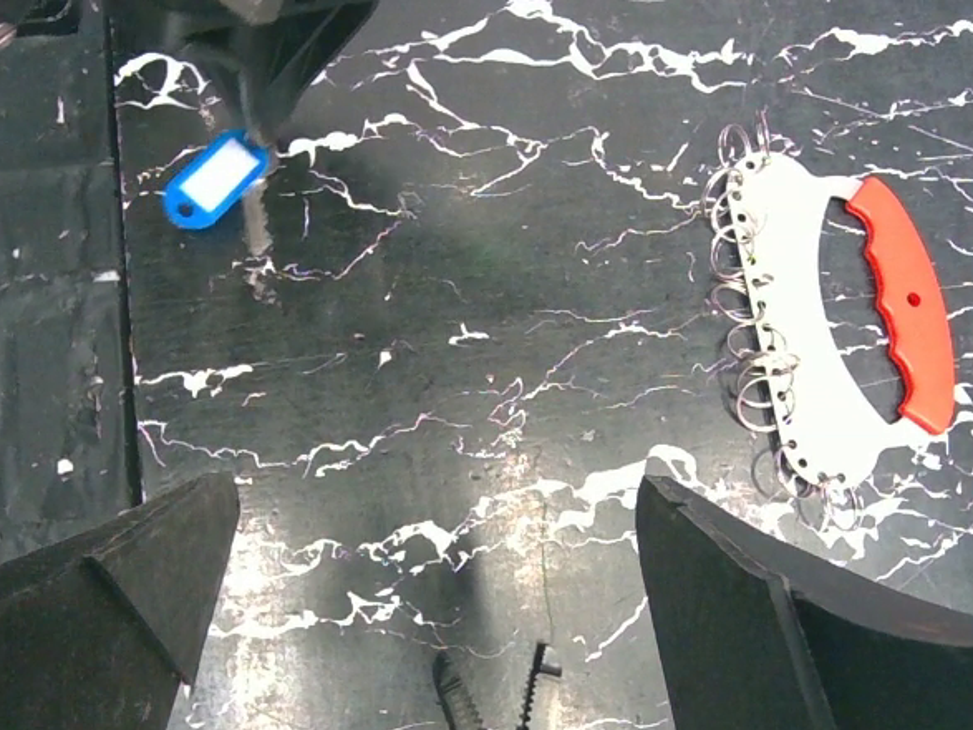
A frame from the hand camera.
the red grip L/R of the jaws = right
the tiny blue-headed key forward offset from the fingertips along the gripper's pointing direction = 0.167 metres
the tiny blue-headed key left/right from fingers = left: 0.094 metres
